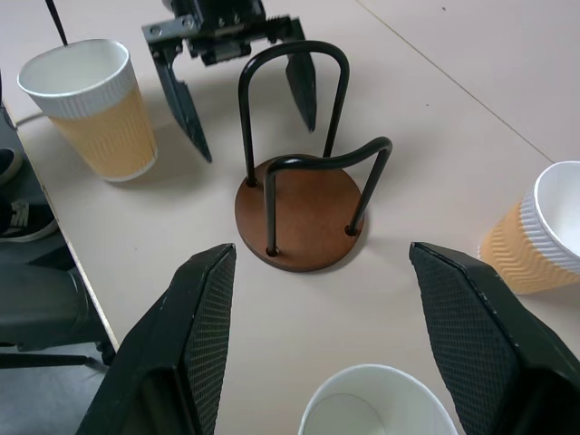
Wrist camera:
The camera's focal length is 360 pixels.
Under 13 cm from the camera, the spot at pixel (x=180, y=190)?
No
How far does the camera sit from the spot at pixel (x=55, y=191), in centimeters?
29.3 cm
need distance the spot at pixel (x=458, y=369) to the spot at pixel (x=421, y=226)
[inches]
9.3 in
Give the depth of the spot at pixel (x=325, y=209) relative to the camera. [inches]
11.4 in
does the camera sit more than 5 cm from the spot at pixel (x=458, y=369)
Yes
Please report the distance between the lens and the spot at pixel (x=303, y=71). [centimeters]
24.5 cm
